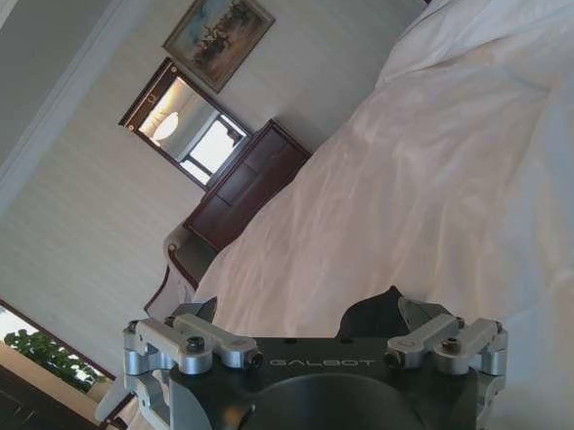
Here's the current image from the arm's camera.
Input: How much distance separates the camera from the spot at pixel (22, 114)?
Output: Approximately 10.2 feet
Input: I want to know how far the spot at pixel (59, 262) is from the camera.
Output: Approximately 12.3 feet
Input: dist the spot at pixel (307, 130) to the spot at pixel (351, 67)?
Output: Approximately 2.1 feet
Input: What's the range from the camera to the spot at pixel (351, 67)?
Output: Approximately 10.7 feet
Input: how far is the spot at pixel (219, 93) from the spot at pixel (162, 17) in real life
Output: Approximately 2.5 feet
Input: the spot at pixel (557, 287) vs the spot at pixel (307, 130), which is further away
Output: The spot at pixel (307, 130)
